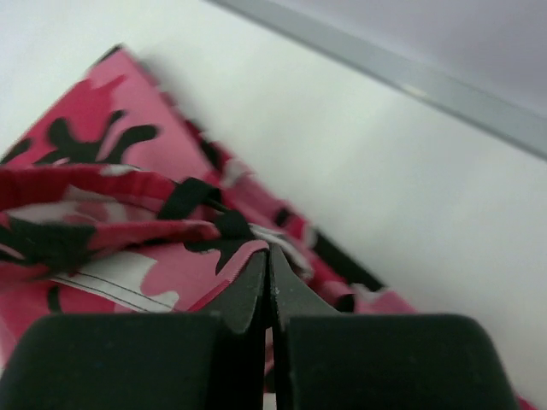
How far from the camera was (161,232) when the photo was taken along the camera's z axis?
18.3 centimetres

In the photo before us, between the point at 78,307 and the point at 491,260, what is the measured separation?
0.757 feet

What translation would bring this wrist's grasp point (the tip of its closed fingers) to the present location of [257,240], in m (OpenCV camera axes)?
(-0.006, -0.001, 0.038)

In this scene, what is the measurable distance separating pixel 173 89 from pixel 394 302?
0.241 m

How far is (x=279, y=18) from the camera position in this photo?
0.285 meters

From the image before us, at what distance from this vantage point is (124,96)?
9.93 inches

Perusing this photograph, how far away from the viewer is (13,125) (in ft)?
1.098

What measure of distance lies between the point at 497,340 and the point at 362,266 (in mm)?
78

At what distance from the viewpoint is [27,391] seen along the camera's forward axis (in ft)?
0.098

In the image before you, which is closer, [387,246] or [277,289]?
[277,289]

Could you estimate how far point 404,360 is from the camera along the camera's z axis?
0.102 ft

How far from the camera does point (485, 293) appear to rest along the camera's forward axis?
18.3cm

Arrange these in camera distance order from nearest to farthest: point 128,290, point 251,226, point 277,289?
point 277,289 → point 128,290 → point 251,226

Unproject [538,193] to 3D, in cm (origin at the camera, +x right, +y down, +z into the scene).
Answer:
(15.4, -0.7, 19.0)

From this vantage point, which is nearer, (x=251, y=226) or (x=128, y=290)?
(x=128, y=290)

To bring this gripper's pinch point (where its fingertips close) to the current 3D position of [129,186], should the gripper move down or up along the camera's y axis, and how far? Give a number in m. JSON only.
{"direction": "up", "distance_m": 0.032}

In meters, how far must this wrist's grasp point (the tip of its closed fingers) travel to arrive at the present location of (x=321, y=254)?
0.069

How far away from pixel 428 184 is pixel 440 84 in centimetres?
7.7

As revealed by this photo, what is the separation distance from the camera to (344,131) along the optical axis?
234 mm

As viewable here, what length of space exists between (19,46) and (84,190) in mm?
300

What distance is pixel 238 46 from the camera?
0.283m

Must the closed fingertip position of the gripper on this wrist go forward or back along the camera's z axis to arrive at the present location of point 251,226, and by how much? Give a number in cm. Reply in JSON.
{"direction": "forward", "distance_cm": 5.3}

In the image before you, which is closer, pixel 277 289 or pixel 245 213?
pixel 277 289

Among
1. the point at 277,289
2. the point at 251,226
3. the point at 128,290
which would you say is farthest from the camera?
the point at 251,226

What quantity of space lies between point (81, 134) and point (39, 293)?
0.401 feet

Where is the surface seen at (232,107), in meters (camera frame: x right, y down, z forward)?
(-0.031, -0.078, 0.266)

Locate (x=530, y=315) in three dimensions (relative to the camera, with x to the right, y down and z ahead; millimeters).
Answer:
(137, 58, 175)
